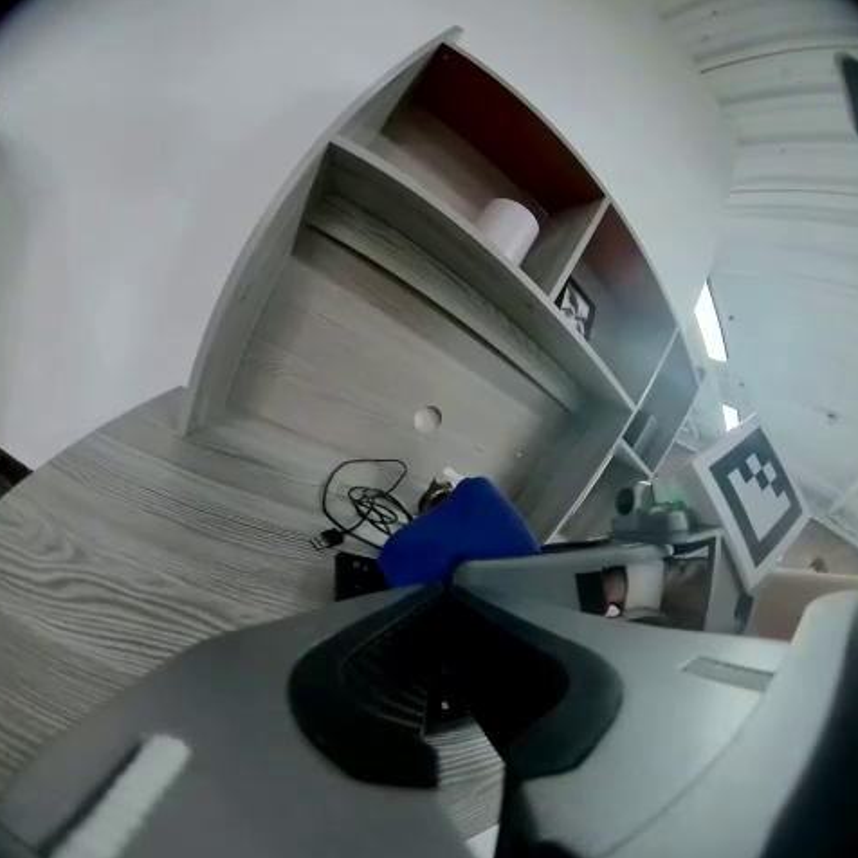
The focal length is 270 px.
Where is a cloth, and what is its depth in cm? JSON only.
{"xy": [460, 530], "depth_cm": 15.5}
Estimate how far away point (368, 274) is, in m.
0.34
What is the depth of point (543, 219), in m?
0.37
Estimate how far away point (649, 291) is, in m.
0.39
